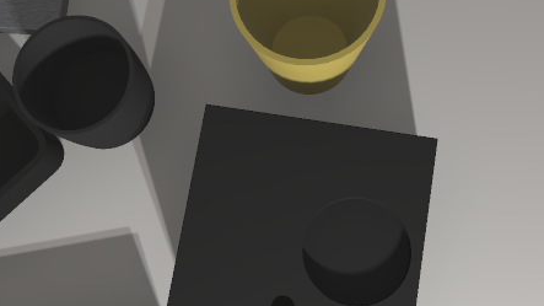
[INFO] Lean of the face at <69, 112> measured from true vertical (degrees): 90°
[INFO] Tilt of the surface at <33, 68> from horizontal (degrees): 89°
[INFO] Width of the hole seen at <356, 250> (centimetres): 5.2 cm
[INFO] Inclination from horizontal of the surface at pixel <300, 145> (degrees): 0°
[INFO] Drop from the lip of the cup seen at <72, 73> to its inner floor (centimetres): 4.4 cm
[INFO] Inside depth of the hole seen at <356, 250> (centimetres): 0.8 cm
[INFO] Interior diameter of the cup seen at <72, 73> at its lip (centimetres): 6.0 cm
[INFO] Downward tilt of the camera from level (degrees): 78°
